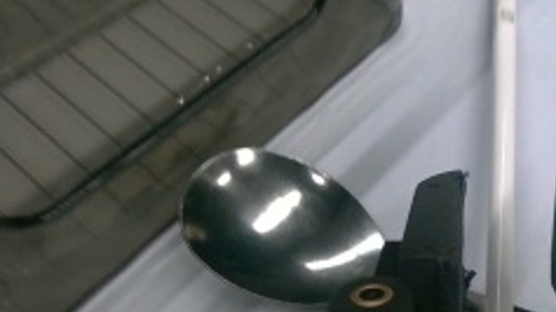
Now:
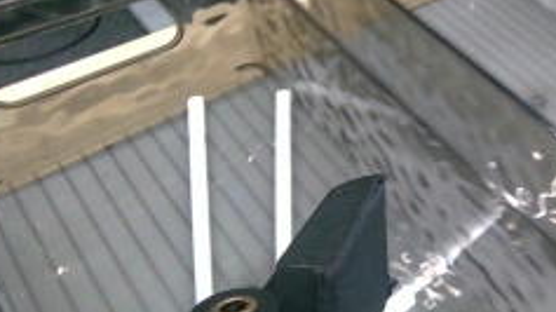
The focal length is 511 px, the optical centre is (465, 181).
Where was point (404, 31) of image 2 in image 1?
out of view
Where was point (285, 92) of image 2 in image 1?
out of view
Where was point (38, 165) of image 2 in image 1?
out of view
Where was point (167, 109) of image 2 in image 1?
out of view
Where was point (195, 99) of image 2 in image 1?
out of view
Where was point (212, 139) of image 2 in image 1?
out of view
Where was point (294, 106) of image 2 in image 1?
out of view
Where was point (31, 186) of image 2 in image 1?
out of view
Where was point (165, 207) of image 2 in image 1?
out of view
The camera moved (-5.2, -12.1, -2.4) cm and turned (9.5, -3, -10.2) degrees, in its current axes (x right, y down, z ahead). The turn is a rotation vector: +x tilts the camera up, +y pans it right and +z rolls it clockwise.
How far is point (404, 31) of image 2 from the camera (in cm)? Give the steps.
Same point in image 1: out of view, so can't triangulate
Depth by eye ≈ 22.8 cm
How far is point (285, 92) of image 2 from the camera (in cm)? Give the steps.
Same point in image 1: out of view, so can't triangulate
Depth by eye ≈ 27.4 cm
